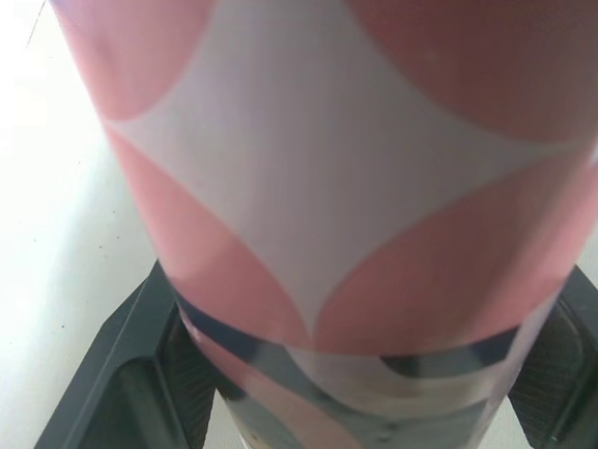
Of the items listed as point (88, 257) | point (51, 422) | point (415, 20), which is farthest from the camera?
point (88, 257)

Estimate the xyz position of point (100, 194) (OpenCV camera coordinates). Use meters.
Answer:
(-0.067, -0.010, 0.139)

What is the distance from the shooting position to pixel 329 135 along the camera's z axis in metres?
0.042

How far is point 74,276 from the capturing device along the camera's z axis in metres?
0.128

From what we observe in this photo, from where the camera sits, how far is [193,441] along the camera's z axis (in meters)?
0.069

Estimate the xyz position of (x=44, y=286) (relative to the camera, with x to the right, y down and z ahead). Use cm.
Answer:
(-7.9, 1.9, 12.9)

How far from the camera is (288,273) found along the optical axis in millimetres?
52

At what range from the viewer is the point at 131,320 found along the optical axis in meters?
0.064

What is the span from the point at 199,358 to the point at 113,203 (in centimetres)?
8.7

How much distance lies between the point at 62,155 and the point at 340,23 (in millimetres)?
144

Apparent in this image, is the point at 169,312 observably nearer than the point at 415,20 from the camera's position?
No

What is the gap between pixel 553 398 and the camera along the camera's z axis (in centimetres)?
6.2

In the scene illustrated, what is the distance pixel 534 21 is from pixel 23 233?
155 millimetres

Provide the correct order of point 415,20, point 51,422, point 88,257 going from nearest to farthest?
point 415,20, point 51,422, point 88,257

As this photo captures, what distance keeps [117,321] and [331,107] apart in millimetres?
48

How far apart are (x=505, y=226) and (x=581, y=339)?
2.6 centimetres

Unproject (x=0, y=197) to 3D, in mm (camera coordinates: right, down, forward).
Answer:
(-106, -10, 147)

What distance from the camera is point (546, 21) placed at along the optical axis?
0.118ft

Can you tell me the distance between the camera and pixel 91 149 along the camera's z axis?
5.78 inches

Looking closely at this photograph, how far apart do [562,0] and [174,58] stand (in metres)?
0.038

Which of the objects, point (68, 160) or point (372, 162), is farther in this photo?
point (68, 160)

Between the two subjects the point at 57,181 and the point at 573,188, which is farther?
the point at 57,181

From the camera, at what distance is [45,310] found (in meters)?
0.125
